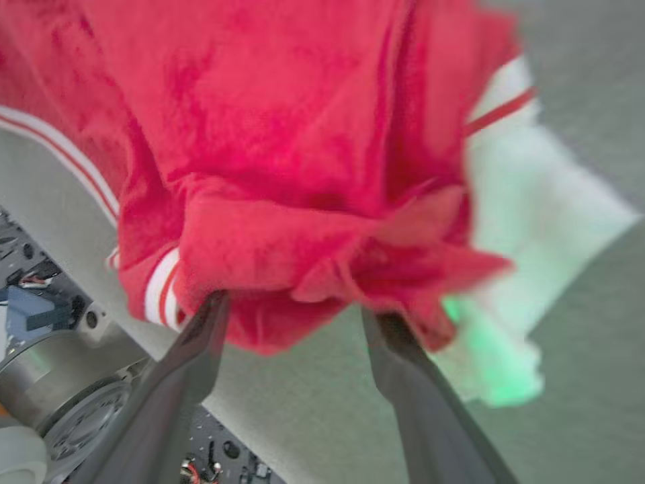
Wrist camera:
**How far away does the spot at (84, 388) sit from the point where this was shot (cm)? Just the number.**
31.4

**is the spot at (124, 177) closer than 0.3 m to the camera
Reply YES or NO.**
YES

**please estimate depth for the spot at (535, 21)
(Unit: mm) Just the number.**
123

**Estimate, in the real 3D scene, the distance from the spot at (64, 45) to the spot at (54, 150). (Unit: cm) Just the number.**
6.2

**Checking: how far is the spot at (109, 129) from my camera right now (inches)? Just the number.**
6.3

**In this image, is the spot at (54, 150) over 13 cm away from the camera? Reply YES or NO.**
YES

